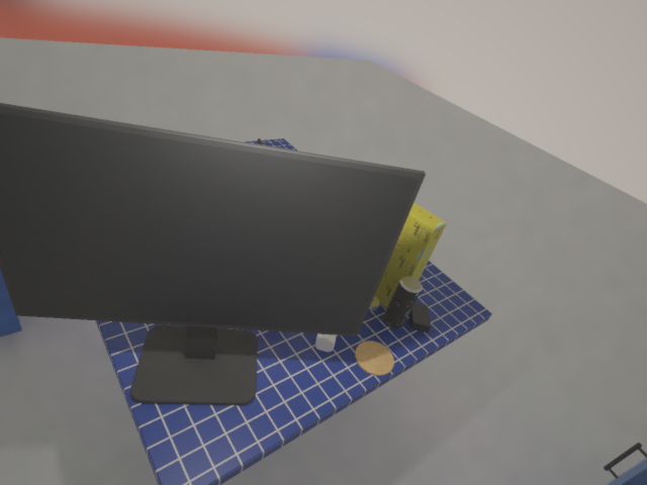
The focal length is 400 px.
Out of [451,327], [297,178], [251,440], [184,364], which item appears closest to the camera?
[297,178]

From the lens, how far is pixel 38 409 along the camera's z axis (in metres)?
1.29

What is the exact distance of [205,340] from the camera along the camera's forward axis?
74.9 centimetres

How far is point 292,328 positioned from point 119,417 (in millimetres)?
951

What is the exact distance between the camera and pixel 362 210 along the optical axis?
59.2 centimetres

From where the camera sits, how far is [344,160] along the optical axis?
1.769 feet

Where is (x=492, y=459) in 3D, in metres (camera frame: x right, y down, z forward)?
(0.637, 0.815, 1.511)

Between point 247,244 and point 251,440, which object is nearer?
point 247,244

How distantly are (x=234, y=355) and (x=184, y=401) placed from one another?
129mm

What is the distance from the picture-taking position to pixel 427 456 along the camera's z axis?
57.58 inches

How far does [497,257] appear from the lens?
2.65 m

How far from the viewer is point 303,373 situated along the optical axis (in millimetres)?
821

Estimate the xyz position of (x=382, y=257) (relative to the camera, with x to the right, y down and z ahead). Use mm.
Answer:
(96, 24, 654)

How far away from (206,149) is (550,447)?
1790 mm

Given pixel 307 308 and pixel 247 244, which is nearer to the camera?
pixel 247 244

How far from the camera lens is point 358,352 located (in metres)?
0.89

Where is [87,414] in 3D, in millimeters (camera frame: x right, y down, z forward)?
(-773, 564, 1315)

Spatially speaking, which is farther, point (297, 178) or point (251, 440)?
point (251, 440)

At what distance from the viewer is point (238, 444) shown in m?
0.68

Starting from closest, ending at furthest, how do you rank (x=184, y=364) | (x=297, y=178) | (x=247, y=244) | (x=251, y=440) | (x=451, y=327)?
(x=297, y=178) → (x=247, y=244) → (x=251, y=440) → (x=184, y=364) → (x=451, y=327)

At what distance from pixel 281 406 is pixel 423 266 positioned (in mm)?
452

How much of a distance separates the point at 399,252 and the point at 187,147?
0.58 metres

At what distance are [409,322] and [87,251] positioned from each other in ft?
2.37
